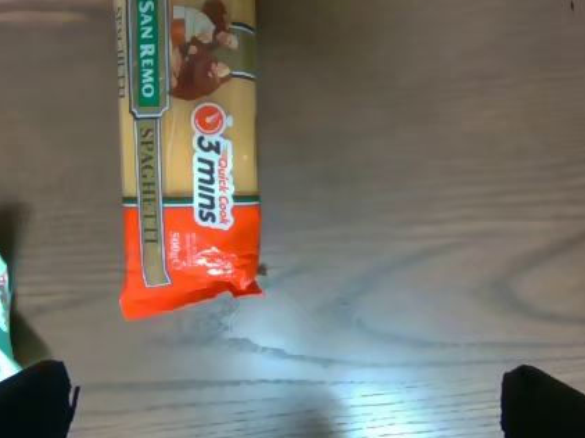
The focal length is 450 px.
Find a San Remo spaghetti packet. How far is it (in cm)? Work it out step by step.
Location: (183, 17)
Endpoints: (121, 148), (255, 145)
Span in pixels = sqrt((255 - 121)^2 + (148 - 145)^2) = 134 px
Physical span: about 8.1 cm
Depth = focal length * physical span / span in pixels = 450 * 8.1 / 134 = 27.2 cm
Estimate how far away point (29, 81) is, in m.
0.294
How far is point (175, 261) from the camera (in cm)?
27.1
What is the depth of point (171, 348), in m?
0.311
